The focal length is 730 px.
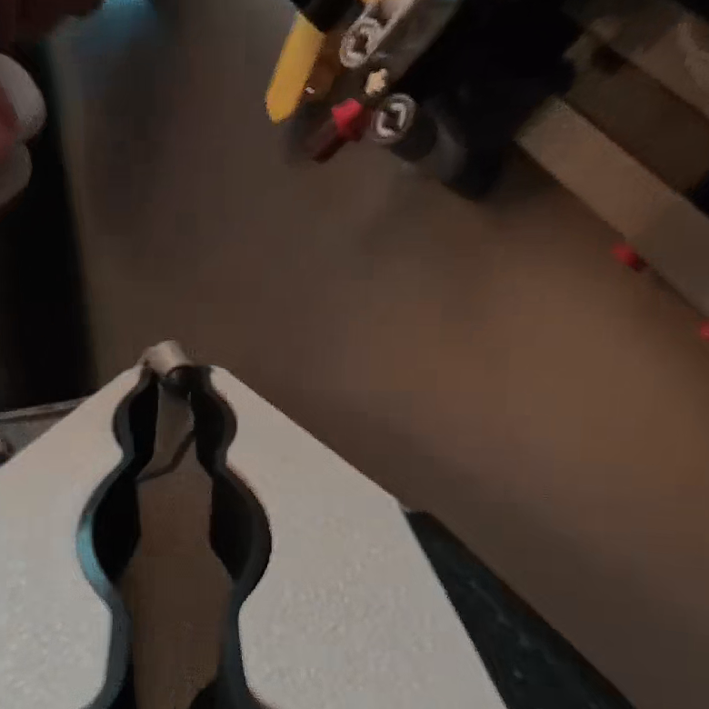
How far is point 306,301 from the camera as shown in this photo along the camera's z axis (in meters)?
0.155

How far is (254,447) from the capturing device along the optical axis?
0.107 m

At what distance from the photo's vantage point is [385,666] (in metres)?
0.074

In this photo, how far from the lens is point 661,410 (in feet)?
0.371

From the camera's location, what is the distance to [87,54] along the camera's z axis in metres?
0.235

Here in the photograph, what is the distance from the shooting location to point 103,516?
0.297ft

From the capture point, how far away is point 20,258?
20.4cm

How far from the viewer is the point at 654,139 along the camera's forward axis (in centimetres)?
11.7
